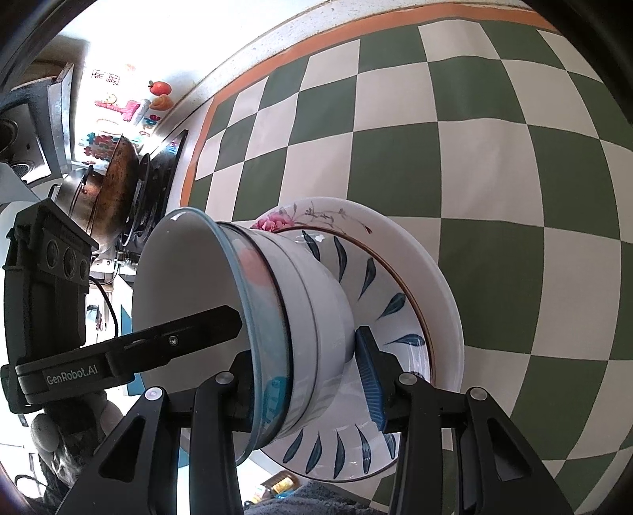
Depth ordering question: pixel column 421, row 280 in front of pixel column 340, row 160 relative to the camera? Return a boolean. true
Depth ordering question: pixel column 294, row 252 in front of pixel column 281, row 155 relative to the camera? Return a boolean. true
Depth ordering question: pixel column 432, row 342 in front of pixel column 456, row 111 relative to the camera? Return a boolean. true
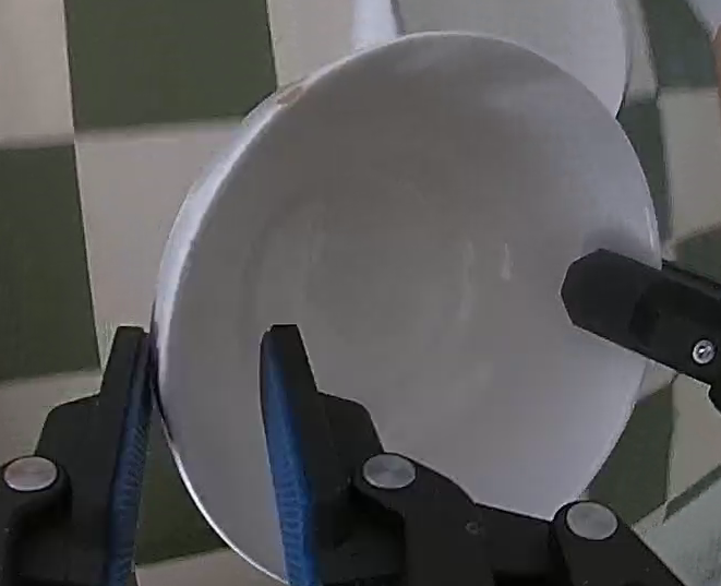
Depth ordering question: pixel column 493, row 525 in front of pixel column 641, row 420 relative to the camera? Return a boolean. true
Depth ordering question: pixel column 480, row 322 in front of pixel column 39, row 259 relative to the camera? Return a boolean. true
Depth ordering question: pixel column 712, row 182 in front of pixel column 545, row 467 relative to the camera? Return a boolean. false
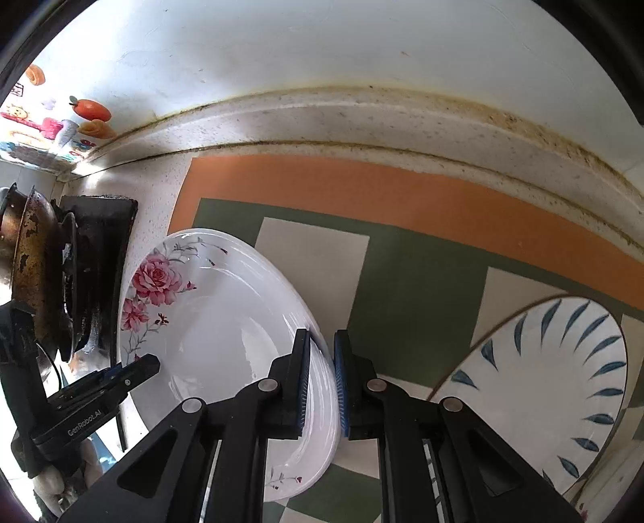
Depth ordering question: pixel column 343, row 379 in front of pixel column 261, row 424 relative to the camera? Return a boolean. false
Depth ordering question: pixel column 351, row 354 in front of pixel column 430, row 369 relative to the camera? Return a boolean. true
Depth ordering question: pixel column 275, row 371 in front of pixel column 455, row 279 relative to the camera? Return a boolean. true
